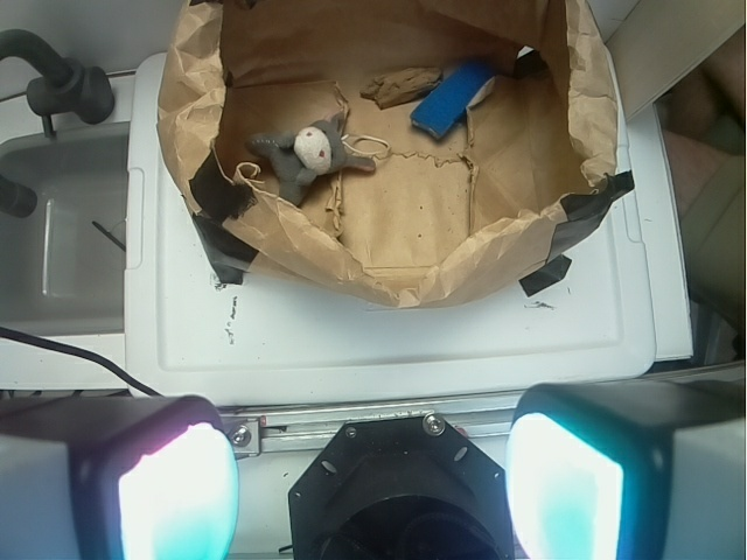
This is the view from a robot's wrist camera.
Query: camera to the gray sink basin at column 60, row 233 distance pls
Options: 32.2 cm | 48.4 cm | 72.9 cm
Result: 32.2 cm
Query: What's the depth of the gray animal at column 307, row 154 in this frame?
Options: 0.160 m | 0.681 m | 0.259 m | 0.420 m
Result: 0.259 m
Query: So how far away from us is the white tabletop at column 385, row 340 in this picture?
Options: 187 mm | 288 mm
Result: 288 mm
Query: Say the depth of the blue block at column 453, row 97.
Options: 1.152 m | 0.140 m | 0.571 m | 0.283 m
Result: 0.283 m
